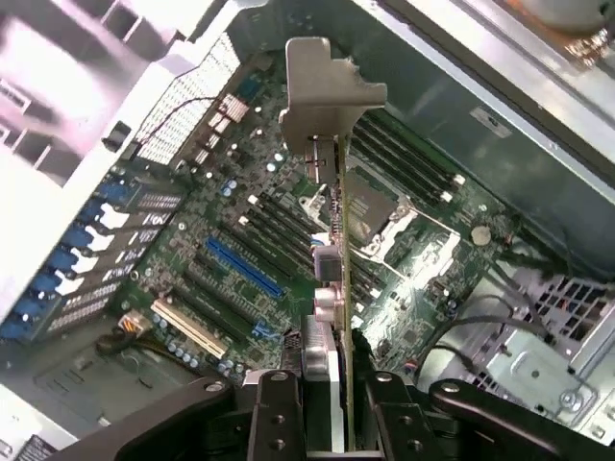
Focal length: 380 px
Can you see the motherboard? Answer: Yes
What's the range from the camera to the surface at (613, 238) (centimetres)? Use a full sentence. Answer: Along the camera's viewing axis, the surface at (613, 238) is 27.7 cm out.
